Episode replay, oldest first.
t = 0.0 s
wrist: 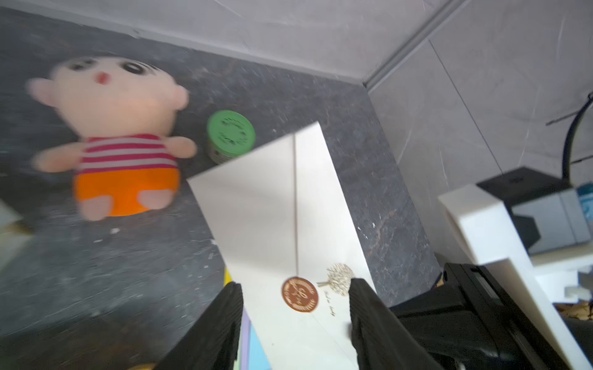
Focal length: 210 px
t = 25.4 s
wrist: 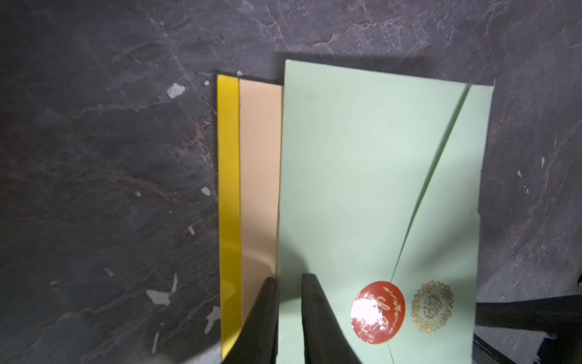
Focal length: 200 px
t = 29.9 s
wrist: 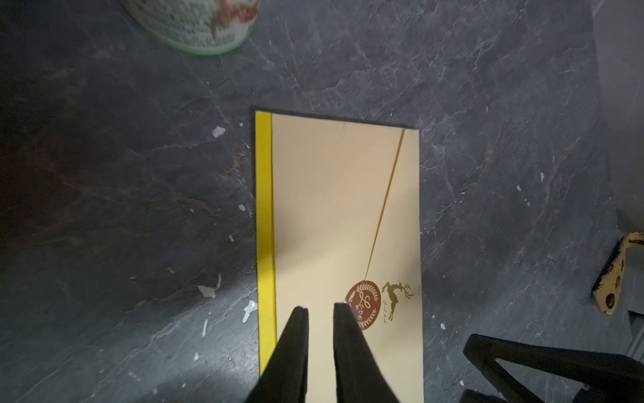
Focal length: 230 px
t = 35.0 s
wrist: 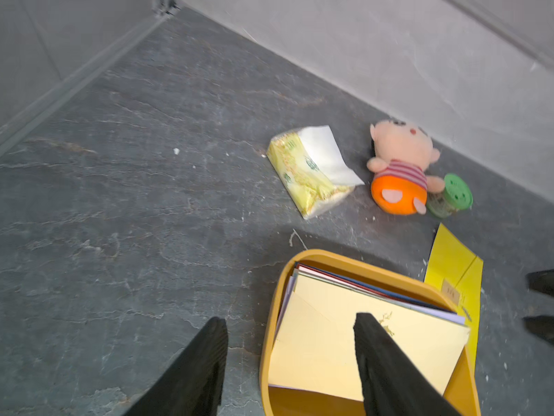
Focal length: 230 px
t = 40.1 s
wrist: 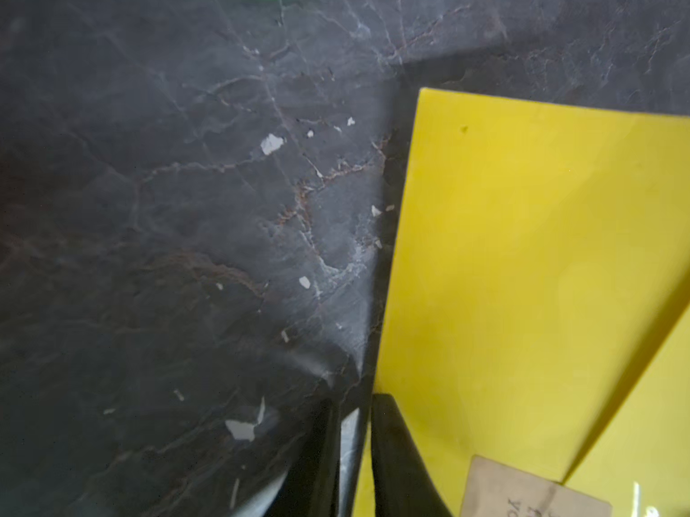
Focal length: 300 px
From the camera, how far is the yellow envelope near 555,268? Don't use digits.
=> Nine centimetres.
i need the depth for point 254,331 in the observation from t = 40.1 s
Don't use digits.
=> Nine centimetres.
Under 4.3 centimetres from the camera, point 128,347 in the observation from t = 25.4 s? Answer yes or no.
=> No.
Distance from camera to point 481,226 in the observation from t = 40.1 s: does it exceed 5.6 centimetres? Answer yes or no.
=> Yes.
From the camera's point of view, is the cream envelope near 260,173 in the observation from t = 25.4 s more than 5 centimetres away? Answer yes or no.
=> Yes.
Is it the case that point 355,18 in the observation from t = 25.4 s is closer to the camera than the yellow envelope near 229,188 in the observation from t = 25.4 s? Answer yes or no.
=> No.
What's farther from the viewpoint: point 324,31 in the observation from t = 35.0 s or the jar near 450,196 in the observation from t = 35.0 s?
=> Point 324,31 in the observation from t = 35.0 s.
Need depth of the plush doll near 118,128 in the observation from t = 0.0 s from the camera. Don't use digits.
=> Twenty-two centimetres.
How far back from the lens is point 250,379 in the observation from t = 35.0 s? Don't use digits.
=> Twenty-six centimetres.
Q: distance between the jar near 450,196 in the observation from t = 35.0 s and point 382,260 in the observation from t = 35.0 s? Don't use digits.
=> Eighteen centimetres.
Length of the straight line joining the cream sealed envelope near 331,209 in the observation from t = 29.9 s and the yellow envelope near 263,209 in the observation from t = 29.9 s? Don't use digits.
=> Four centimetres.
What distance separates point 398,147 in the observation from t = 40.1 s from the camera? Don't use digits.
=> Ten centimetres.
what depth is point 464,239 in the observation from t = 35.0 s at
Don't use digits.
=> Forty-three centimetres.
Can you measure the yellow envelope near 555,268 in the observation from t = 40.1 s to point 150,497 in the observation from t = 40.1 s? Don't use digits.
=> Twelve centimetres.
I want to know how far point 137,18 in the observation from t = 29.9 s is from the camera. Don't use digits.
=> Ten centimetres.
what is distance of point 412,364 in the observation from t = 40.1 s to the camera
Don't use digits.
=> Ten centimetres.
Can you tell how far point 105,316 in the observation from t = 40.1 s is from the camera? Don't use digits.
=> Seven centimetres.
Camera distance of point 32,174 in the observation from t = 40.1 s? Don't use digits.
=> Seven centimetres.
